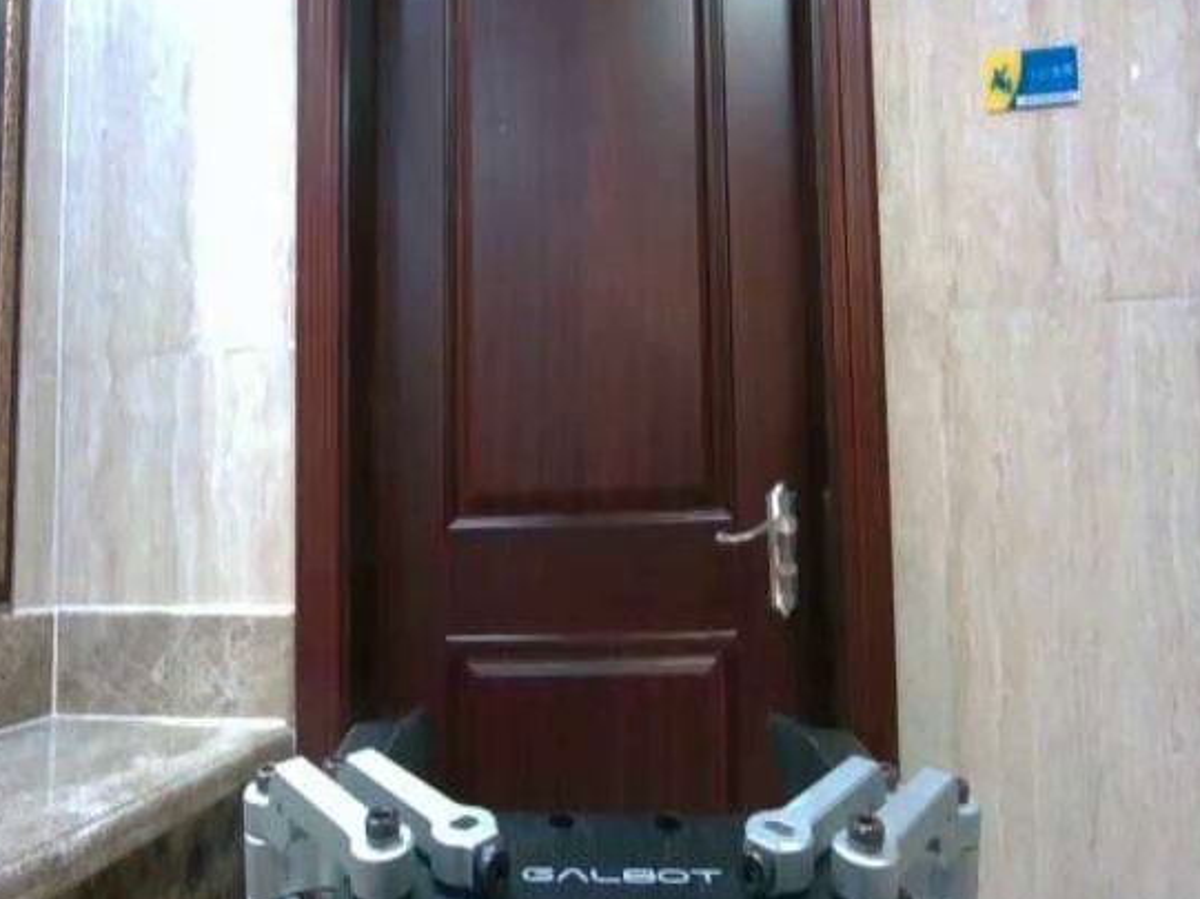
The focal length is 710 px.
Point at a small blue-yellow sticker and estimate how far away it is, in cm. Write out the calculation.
Location: (1028, 78)
Endpoints: (985, 82), (1078, 73)
Apparent span = sqrt((1078 - 985)^2 + (82 - 73)^2) = 93 px
Real span ≈ 12.4 cm
Depth = focal length * real span / apparent span = 710 * 12.4 / 93 = 94.7 cm
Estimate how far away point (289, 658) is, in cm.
100.2
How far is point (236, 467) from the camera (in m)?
1.05
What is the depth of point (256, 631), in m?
1.01
